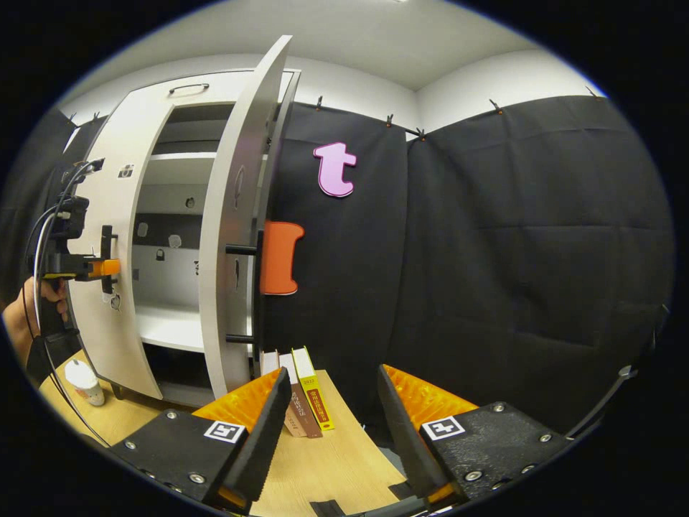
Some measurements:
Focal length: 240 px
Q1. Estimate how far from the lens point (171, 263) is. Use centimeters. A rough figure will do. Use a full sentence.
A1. Point (171, 263) sits 56 centimeters from the camera.

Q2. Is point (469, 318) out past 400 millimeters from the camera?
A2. Yes

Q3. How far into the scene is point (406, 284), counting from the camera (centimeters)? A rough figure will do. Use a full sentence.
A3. Seen from the camera, point (406, 284) lies at a depth of 95 centimeters.

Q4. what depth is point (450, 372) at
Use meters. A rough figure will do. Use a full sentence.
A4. The distance from the camera to point (450, 372) is 0.67 meters.

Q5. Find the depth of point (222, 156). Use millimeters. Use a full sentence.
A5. In this image, the depth of point (222, 156) is roughly 145 millimeters.

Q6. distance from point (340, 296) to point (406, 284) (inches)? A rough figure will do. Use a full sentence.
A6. The distance from point (340, 296) to point (406, 284) is 12 inches.

